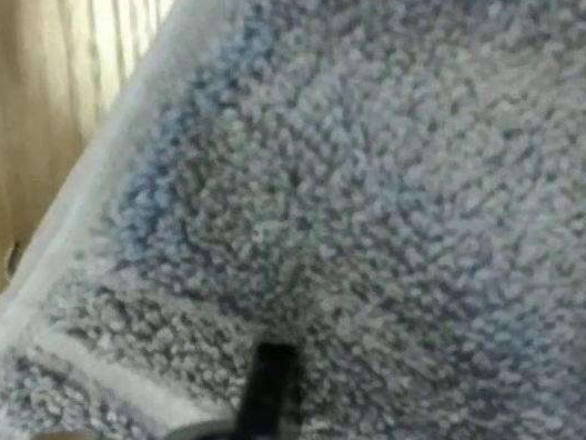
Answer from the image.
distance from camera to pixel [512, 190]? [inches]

5.4

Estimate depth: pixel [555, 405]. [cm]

14.9

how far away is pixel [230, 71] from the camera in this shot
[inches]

5.4

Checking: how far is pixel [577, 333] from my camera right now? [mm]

143

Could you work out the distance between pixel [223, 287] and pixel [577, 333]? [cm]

6.6

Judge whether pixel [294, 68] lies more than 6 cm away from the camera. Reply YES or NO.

YES

